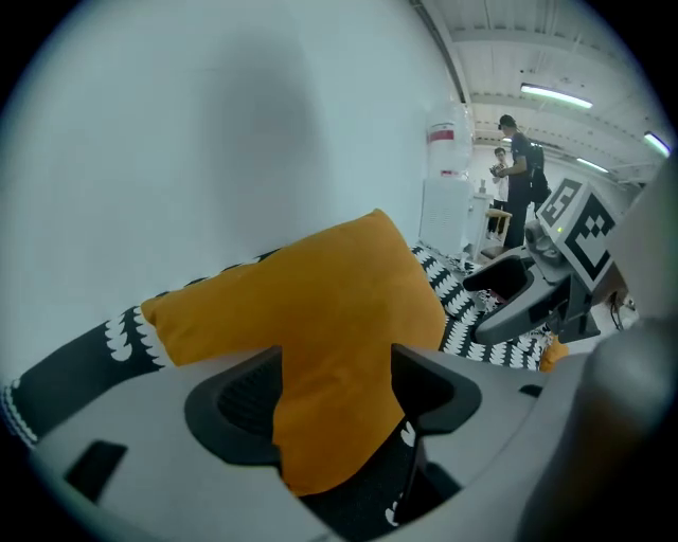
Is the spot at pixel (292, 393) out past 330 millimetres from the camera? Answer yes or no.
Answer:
no
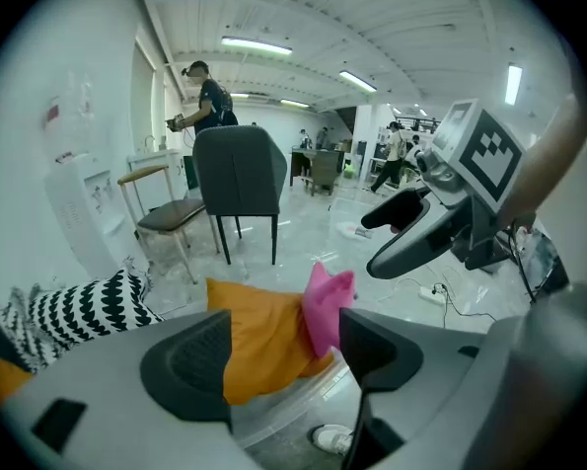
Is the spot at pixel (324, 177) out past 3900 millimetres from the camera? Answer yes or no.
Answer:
no
